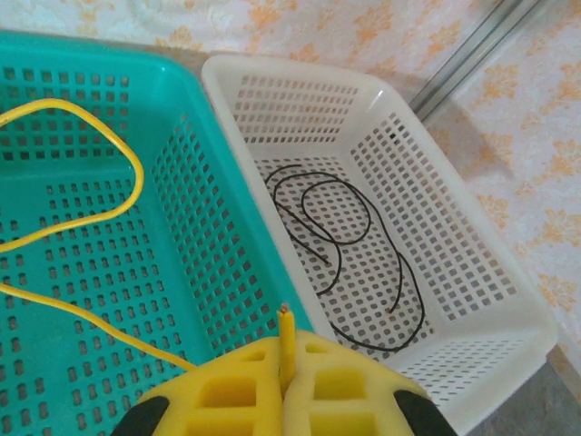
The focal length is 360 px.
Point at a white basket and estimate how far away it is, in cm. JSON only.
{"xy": [427, 219], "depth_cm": 41.9}
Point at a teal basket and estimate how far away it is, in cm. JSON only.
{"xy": [210, 236], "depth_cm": 27.0}
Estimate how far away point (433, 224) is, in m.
0.413
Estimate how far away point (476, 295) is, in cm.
38.1
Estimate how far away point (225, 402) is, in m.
0.070
